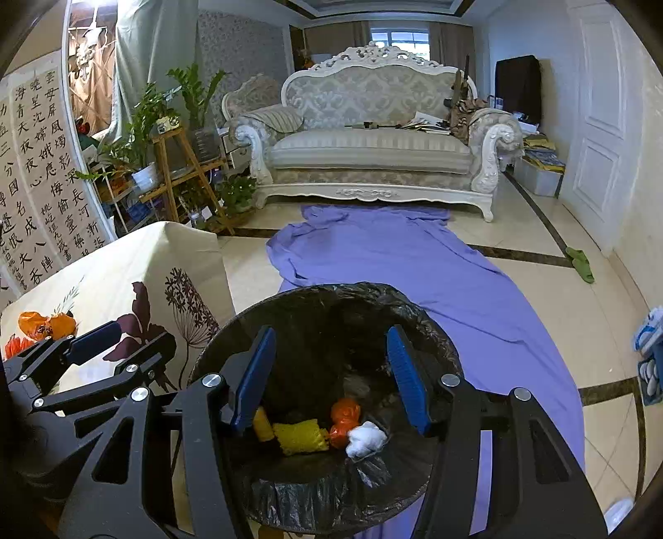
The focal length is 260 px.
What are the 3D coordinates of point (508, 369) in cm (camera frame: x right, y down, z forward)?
(60.1, 34.7, 67.4)

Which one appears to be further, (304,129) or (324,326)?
(304,129)

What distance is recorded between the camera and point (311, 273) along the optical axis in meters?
1.171

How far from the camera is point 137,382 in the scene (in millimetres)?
83

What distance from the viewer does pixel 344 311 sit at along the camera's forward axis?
0.310 meters

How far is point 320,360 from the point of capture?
34.0 cm

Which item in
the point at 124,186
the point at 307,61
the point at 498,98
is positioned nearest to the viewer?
the point at 124,186

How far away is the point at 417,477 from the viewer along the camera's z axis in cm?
14.3

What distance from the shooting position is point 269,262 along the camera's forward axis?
1288 millimetres

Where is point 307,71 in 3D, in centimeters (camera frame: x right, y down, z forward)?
(-22.5, -174.4, 176.9)

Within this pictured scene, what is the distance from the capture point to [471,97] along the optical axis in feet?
4.454

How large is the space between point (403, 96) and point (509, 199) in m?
1.163

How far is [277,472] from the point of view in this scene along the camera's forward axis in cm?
19.5

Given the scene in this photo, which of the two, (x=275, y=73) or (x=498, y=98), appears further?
(x=275, y=73)

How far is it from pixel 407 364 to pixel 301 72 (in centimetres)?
248.4

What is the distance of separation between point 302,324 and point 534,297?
3.682 feet

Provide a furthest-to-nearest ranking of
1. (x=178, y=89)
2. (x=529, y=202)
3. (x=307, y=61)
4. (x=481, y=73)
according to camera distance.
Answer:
(x=307, y=61), (x=481, y=73), (x=529, y=202), (x=178, y=89)

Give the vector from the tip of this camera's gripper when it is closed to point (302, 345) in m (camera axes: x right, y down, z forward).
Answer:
(-0.041, 0.066, 0.197)

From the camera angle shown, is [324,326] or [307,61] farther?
[307,61]

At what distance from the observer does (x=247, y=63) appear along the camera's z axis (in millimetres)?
2656

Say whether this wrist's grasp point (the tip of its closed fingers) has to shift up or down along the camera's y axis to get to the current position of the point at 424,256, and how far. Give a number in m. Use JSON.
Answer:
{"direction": "up", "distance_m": 0.092}

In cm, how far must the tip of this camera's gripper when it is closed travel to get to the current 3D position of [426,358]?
5.3

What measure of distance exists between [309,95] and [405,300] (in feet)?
6.925

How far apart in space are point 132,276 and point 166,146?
1.249 metres

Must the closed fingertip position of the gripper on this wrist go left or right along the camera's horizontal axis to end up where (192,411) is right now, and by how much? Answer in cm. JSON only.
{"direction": "left", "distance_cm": 4.2}

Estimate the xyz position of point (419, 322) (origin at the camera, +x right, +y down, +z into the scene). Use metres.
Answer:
(0.091, 0.057, 0.256)

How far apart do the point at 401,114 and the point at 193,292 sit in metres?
1.912
